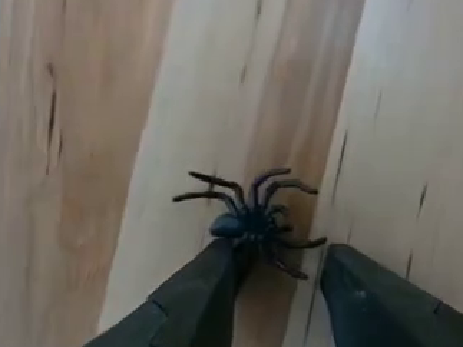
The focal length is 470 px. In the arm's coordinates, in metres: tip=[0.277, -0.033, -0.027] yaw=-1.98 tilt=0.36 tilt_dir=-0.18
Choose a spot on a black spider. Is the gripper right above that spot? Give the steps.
Black spider: at (250, 221)
Spot straight below the gripper: (288, 266)
Gap right in the image ≈ -0.008 m
Gap up in the image ≈ 0.011 m
Image right, in the arm's axes = (cos(yaw), sin(yaw)) = (cos(-1.98), sin(-1.98)) = (-0.398, -0.917)
Image up, in the arm's axes = (-sin(yaw), cos(yaw)) = (0.917, -0.398)
Move = gap right * image right + gap up * image up = -0.008 * (-0.398, -0.917) + 0.011 * (0.917, -0.398) = (0.013, 0.003) m
New position = tip + move = (0.277, -0.033) + (0.013, 0.003) = (0.290, -0.030) m
Length of the move = sqrt(0.013^2 + 0.003^2) = 0.013 m
Lined up (within 0.02 m)? 0.013 < 0.02, so yes
